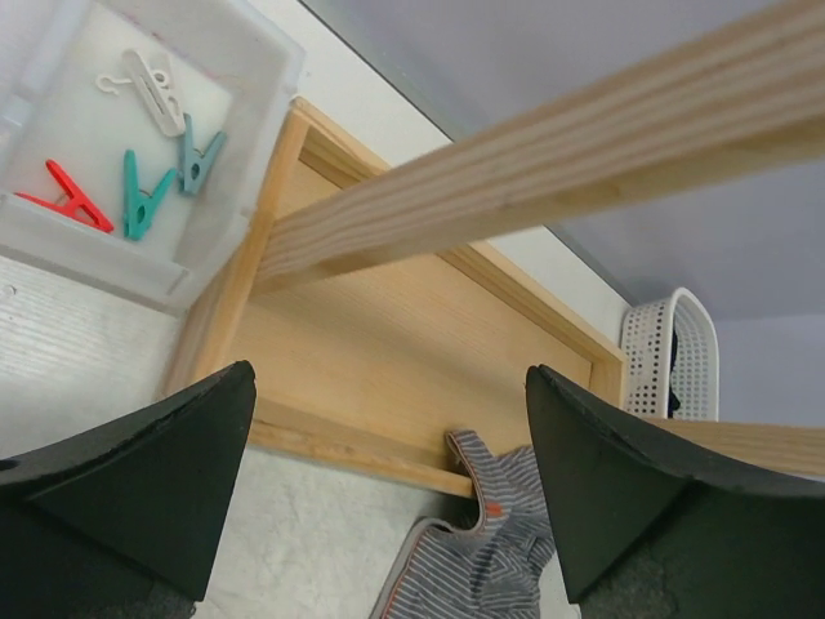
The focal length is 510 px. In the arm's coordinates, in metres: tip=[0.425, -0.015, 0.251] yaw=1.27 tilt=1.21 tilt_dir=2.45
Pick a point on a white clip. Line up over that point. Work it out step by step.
White clip: at (147, 89)
Spot straight below the gripper: (138, 383)
Error right in the picture ≈ -0.016 m
Error up in the picture ≈ 0.188 m
Picture right, in the arm's axes = (cos(yaw), sin(yaw)) = (cos(1.27), sin(1.27)) = (0.296, 0.955)
Picture up, in the arm's axes = (-sin(yaw), cos(yaw)) = (-0.955, 0.296)
Move = error right * picture right + error up * picture up = -0.016 * (0.296, 0.955) + 0.188 * (-0.955, 0.296) = (-0.184, 0.040) m
Target = tip + move = (0.425, -0.015) + (-0.184, 0.040) = (0.241, 0.025) m
Distance to move = sqrt((-0.184)^2 + 0.040^2) = 0.188 m
Lined up already (within 0.02 m)? 0.188 >= 0.02, so no
